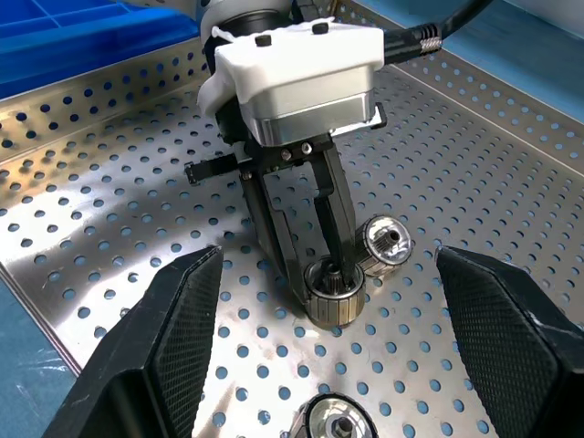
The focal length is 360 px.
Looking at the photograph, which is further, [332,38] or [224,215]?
[224,215]

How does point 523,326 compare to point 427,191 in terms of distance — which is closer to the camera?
point 523,326

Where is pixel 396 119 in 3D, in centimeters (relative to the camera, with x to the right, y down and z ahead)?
(10.2, -9.6, 33.8)

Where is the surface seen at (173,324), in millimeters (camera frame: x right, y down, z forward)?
(-21, 19, 66)

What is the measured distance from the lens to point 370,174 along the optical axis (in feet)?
0.938

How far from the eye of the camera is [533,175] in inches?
12.49

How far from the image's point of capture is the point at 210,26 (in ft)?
0.510

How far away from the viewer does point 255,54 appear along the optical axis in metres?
0.097

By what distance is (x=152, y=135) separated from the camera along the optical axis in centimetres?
26.8

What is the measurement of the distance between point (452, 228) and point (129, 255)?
22.2 centimetres

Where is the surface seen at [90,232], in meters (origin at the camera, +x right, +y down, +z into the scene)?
(-0.120, 0.007, 0.214)

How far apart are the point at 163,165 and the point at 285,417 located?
0.180 meters

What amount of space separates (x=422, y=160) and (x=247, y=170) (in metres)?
0.194

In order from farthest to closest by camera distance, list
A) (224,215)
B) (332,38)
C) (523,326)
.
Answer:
(224,215) → (332,38) → (523,326)

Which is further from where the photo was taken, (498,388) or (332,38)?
(332,38)

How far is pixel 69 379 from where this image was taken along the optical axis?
15.6cm

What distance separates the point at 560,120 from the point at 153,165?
363mm

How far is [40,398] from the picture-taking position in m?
0.149

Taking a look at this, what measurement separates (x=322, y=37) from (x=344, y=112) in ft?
0.071

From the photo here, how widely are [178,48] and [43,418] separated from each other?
0.860ft

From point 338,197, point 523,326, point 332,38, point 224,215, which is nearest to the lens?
point 523,326

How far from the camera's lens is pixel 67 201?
0.226 meters

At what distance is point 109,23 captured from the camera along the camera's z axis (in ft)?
0.818
